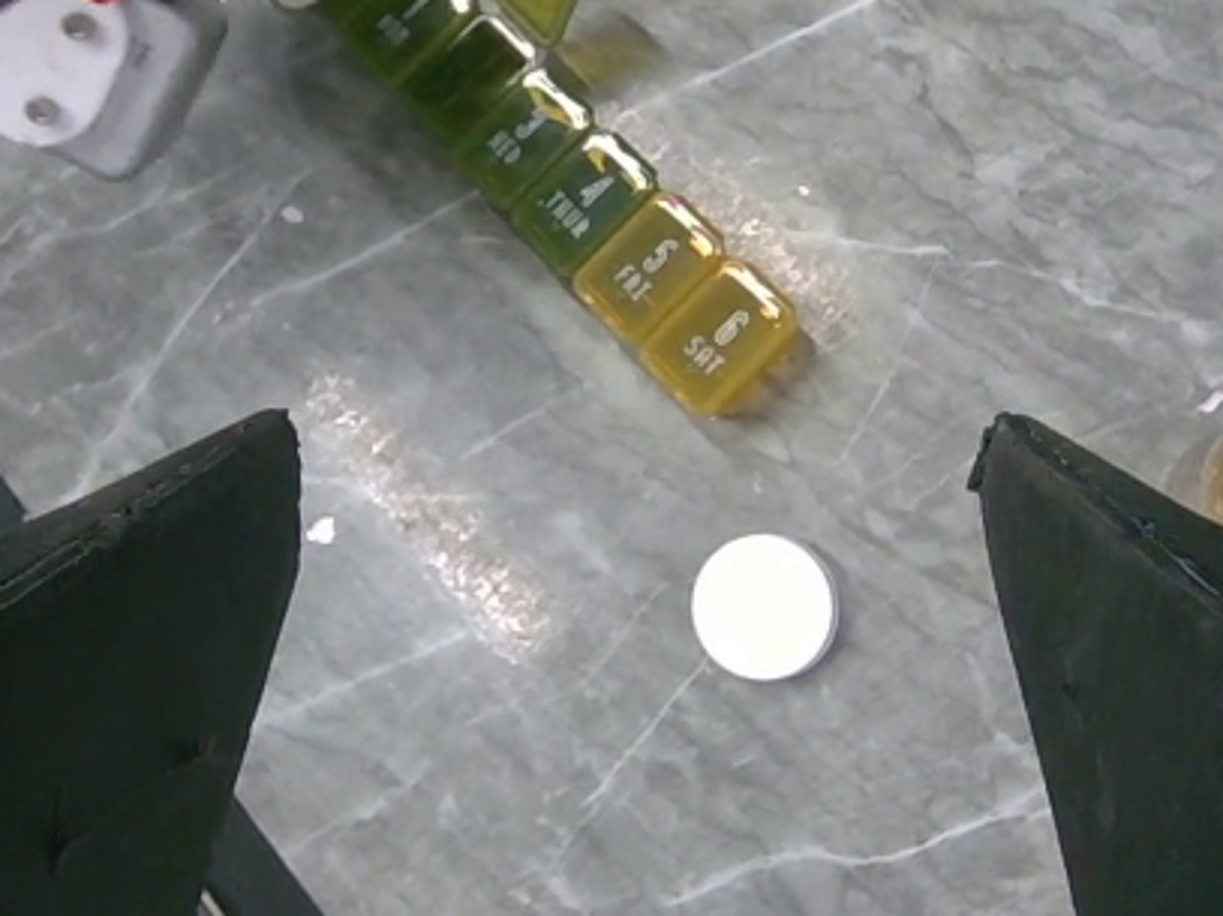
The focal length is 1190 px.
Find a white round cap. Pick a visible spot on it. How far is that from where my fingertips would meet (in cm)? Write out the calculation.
Where the fingertips would meet: pixel (641, 444), depth ~ 14.9 cm
White round cap: pixel (764, 590), depth ~ 32.3 cm
Ahead = object depth - fingertip depth = 32.3 - 14.9 = 17.4 cm
Right of the fingertips ~ 2.7 cm
Down from the fingertips ~ 6.2 cm
Straight-line distance = sqrt(ahead**2 + right**2 + down**2) = sqrt(17.4**2 + 2.7**2 + 6.2**2) = 18.7 cm
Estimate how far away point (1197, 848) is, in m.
0.087
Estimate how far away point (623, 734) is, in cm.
33.3
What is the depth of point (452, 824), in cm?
33.7
